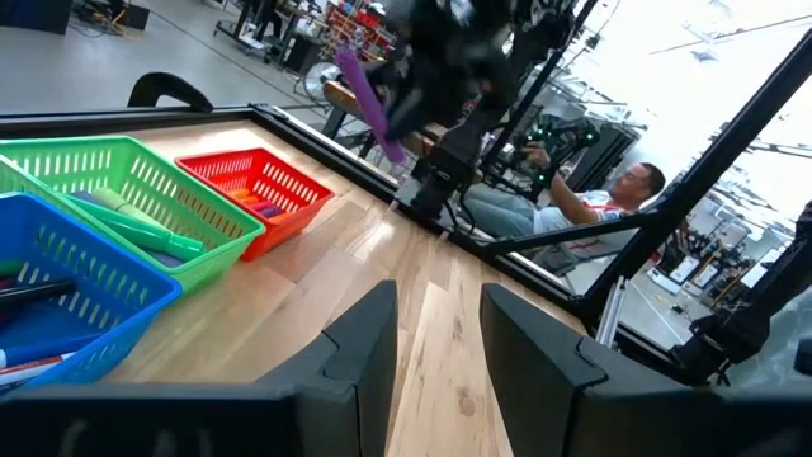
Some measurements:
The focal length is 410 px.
- the blue basket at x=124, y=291 along-axis distance ahead of gripper: 0.122 m
- sideways offset of the blue basket from fingertips: Left: 0.182 m
